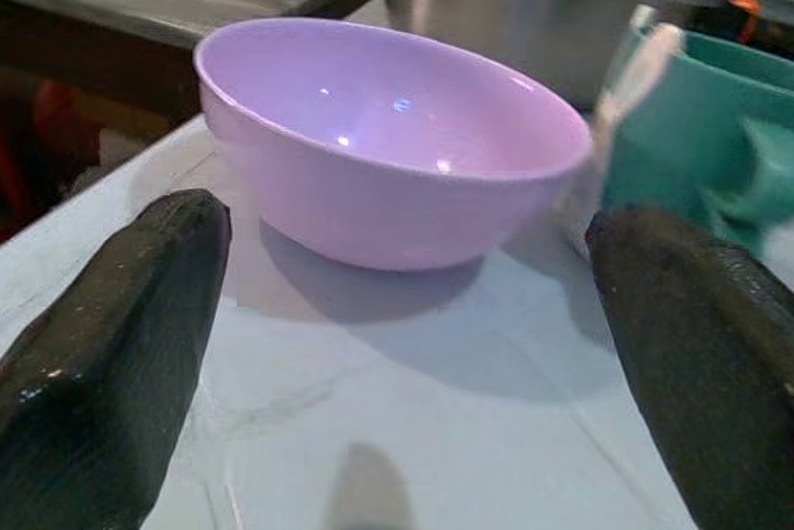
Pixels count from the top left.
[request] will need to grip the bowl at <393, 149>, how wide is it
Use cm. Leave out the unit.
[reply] 11.3
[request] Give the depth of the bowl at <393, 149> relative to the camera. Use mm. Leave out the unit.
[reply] 272
